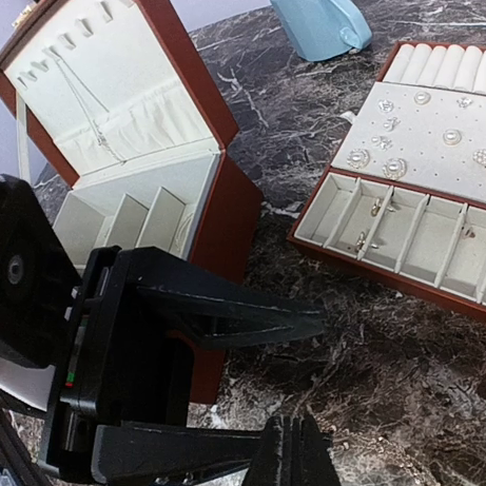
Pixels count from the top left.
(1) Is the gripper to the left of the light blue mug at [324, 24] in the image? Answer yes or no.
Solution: yes
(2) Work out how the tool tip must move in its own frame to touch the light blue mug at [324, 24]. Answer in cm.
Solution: right by 3.2 cm / up by 15.2 cm / forward by 31.4 cm
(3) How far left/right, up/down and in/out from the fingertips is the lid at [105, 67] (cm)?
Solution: left by 14.8 cm / up by 11.4 cm / forward by 21.5 cm
